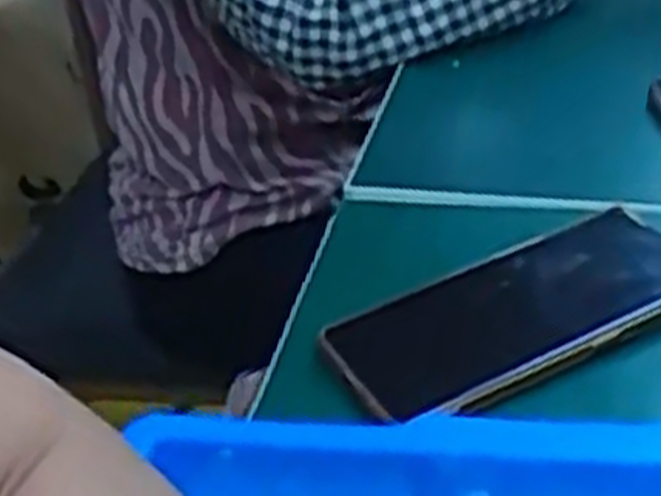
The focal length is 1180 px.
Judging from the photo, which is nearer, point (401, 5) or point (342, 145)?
point (401, 5)

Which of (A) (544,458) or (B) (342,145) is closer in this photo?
(A) (544,458)

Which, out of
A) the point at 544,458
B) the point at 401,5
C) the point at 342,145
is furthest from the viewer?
the point at 342,145

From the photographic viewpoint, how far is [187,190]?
1.045m

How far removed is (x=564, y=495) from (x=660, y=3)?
0.526m

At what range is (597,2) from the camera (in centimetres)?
82.3

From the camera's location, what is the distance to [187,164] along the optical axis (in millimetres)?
1036

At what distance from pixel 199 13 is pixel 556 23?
1.003 ft

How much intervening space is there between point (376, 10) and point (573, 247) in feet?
0.843

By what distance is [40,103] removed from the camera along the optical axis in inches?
62.87

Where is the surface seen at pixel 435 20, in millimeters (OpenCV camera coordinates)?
(65, -140, 739)

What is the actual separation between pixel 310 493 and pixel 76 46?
3.990 feet

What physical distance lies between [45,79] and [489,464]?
1283 millimetres

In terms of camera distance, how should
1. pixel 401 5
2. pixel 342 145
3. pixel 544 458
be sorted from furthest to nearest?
pixel 342 145
pixel 401 5
pixel 544 458

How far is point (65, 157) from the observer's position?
1.622 metres

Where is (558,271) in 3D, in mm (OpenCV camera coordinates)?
(103, 11, 531)

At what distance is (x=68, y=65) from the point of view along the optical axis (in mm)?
1565

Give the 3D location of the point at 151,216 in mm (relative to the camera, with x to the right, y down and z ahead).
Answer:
(-154, -27, 1080)

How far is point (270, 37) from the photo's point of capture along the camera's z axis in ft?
2.478

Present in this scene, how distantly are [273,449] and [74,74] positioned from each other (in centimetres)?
123.0

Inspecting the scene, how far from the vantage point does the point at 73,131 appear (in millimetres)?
1612

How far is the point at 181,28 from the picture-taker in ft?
3.207
